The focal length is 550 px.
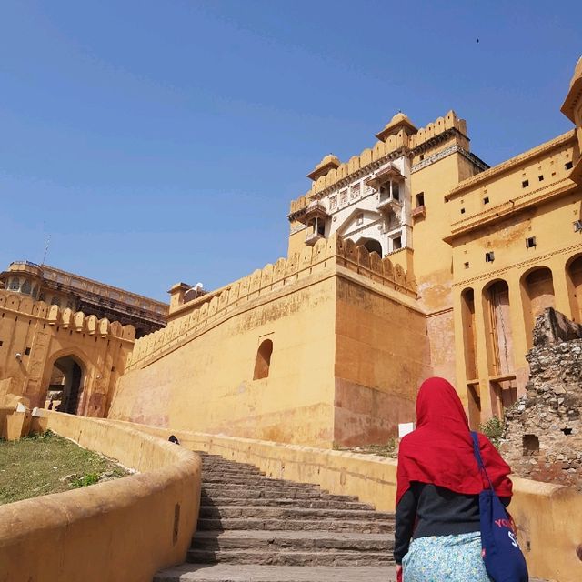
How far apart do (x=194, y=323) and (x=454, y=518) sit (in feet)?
65.6

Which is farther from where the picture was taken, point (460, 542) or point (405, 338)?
point (405, 338)

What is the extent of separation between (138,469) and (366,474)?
4221mm

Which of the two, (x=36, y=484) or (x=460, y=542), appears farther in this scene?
(x=36, y=484)

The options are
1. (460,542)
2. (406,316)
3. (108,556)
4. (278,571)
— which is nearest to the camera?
(460,542)

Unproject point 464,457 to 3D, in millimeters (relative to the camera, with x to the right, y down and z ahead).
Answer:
(754, 727, 2410)

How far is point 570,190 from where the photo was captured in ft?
48.1

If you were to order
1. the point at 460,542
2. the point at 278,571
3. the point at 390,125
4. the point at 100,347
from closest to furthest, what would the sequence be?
the point at 460,542 → the point at 278,571 → the point at 390,125 → the point at 100,347

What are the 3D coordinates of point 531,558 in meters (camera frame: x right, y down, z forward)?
(2.12, 2.36, 4.87)

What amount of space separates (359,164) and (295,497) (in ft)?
61.5

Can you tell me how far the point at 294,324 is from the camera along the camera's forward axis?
616 inches

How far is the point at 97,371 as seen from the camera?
89.1ft

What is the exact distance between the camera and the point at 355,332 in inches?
583

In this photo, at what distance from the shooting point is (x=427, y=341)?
1764 centimetres

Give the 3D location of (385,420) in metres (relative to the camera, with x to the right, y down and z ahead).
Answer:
(2.49, 3.42, 14.62)

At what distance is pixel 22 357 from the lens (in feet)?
82.1

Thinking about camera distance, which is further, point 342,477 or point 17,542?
point 342,477

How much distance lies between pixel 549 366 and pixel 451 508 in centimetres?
749

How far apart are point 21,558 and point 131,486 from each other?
1.28 metres

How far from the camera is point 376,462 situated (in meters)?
7.43

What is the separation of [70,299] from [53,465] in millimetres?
25113

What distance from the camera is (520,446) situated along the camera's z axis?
8930 mm

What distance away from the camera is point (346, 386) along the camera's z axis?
1377 centimetres
